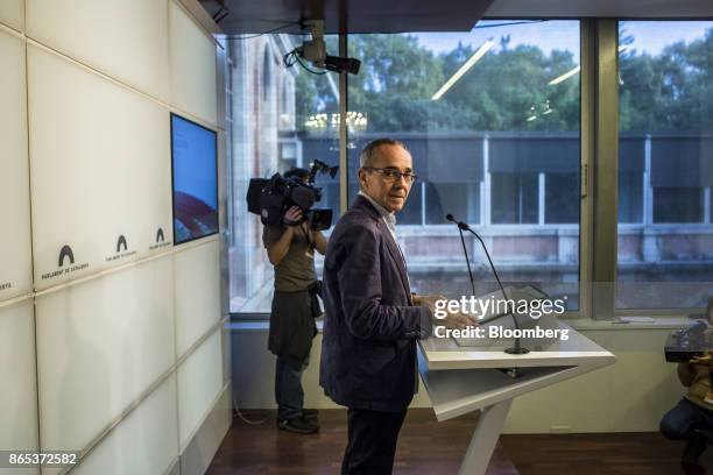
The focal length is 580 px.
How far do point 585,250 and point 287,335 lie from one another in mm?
1953

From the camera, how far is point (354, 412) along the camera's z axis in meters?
1.72

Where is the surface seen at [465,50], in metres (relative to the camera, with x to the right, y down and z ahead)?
(0.68, -1.16, 3.61)

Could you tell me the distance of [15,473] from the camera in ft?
4.21

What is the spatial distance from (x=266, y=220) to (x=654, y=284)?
8.03 feet

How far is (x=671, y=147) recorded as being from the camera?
3660 millimetres

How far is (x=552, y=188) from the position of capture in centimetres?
370

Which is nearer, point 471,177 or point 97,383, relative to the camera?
point 97,383

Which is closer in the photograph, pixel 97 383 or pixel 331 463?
pixel 97 383

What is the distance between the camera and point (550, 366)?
5.08 ft

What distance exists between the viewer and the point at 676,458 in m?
3.04

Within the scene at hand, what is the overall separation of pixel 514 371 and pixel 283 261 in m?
1.74

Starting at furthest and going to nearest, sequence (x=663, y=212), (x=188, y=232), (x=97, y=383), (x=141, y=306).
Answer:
(x=663, y=212) > (x=188, y=232) > (x=141, y=306) > (x=97, y=383)

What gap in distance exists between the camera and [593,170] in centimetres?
362

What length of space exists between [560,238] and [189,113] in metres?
2.40

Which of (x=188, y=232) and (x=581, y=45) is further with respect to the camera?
(x=581, y=45)

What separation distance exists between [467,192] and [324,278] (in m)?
2.19

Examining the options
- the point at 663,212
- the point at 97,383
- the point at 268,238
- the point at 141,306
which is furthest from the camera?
the point at 663,212

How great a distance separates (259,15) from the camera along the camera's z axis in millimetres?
3139

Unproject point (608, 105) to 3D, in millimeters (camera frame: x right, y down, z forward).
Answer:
(1527, -800, 3523)

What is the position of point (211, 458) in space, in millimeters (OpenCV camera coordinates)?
(-735, 1119, 2949)

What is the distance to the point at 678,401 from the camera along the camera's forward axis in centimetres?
323

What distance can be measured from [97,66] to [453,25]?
2225mm
